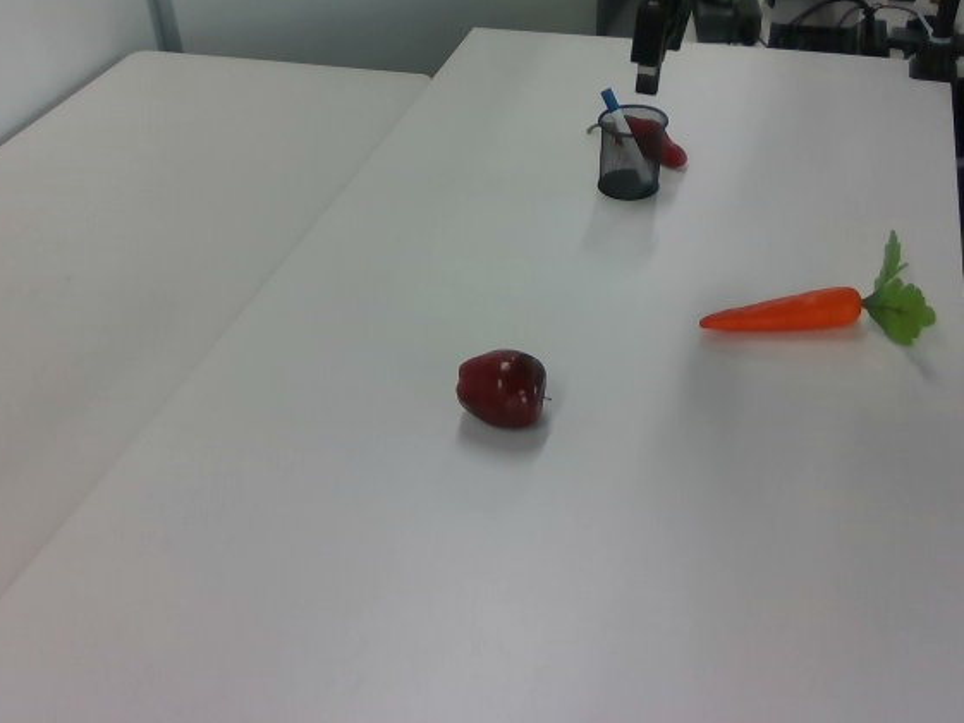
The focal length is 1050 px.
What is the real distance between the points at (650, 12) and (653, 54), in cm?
3.9
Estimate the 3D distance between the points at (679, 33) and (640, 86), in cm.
10.1
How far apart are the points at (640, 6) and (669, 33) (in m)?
0.051
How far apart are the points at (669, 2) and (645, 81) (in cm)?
7.9
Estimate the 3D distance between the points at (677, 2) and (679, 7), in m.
0.005
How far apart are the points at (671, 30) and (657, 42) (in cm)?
3.3
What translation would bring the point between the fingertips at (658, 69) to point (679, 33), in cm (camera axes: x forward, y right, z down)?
1.2, 2.4, -4.0
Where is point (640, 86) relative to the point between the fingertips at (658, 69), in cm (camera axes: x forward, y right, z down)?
-4.3, -2.8, 2.7
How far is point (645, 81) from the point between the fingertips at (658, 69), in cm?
5.9
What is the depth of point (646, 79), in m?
1.016
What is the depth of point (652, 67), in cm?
100.5
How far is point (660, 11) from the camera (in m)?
0.952
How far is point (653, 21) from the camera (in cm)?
95.9
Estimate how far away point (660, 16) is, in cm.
95.4
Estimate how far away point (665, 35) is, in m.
0.992
